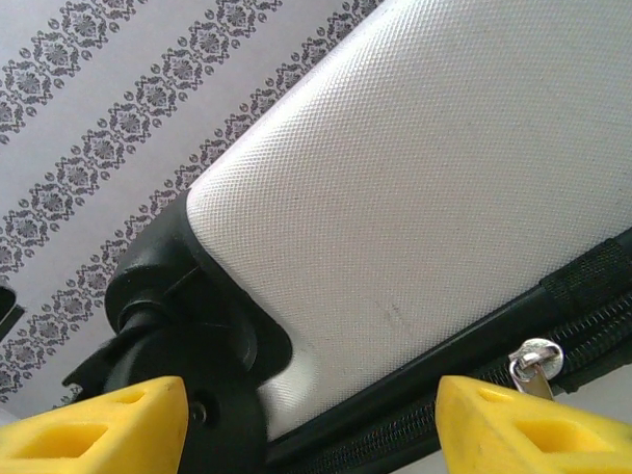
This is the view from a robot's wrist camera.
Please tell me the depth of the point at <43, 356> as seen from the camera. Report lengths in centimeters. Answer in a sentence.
The distance from the camera to the point at <43, 356> is 69.8 cm.
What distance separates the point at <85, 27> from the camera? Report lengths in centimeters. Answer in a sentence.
The point at <85, 27> is at a depth of 60.1 cm.
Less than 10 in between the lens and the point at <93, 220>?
No
